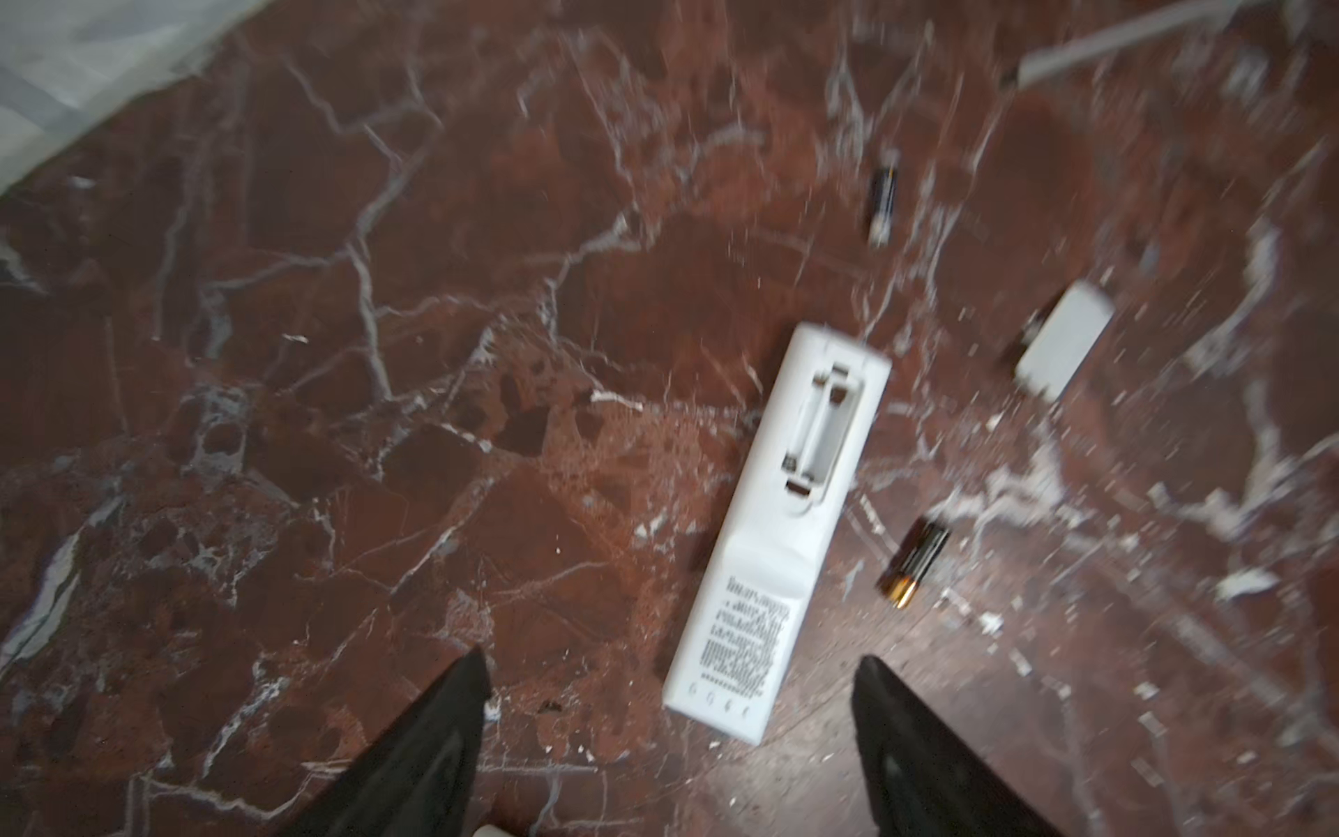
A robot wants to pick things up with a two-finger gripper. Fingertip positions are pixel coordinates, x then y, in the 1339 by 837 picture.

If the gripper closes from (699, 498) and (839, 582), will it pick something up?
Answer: Yes

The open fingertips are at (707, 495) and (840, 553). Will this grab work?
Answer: Yes

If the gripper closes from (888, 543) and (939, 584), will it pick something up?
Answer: Yes

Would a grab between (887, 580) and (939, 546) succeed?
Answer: No

